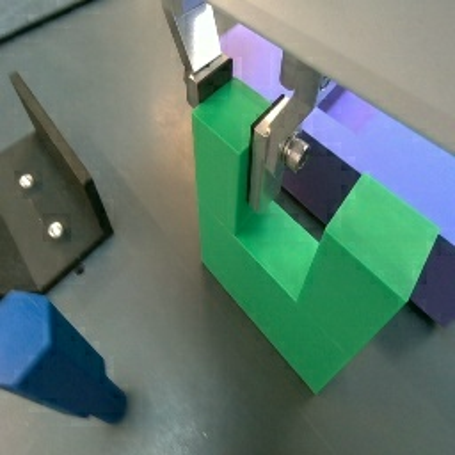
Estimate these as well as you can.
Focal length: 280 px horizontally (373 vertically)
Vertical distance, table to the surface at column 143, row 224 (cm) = 0.0
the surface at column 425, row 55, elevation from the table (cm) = 15.1
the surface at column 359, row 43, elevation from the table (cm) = 14.8
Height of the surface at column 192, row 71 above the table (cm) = 10.1
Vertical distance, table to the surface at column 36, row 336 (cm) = 9.9
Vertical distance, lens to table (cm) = 18.0
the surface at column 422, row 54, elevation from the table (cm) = 15.1
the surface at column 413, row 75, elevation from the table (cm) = 14.7
